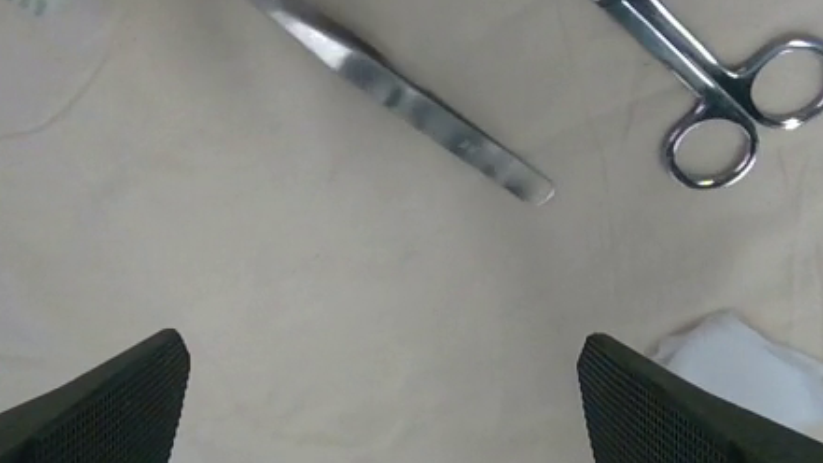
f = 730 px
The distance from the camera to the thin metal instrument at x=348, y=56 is 7.7 inches.
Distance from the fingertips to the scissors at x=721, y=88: 4.9 inches.
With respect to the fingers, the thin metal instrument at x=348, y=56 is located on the left.
